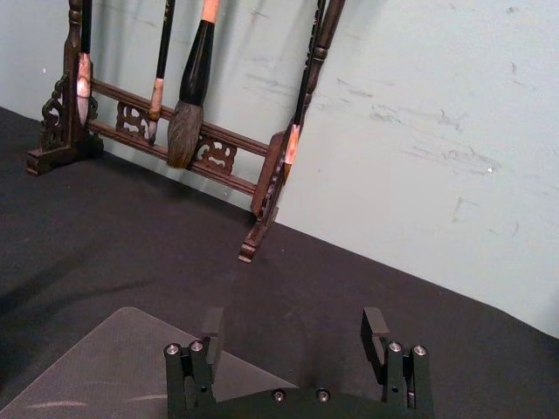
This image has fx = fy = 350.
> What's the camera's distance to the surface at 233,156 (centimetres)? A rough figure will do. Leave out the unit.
36
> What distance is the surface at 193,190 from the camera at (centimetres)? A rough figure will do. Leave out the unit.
44
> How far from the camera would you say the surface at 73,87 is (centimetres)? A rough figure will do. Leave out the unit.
36
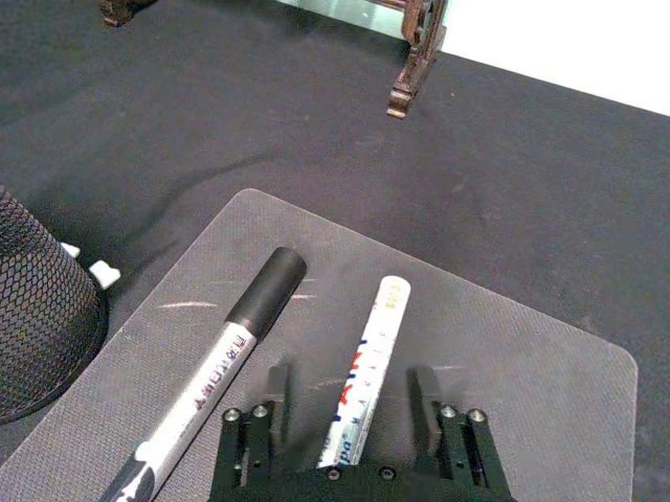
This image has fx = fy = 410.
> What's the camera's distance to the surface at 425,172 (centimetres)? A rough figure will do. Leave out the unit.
26
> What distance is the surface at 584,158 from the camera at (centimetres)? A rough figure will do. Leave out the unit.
27
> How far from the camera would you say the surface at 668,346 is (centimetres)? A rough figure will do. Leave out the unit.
20
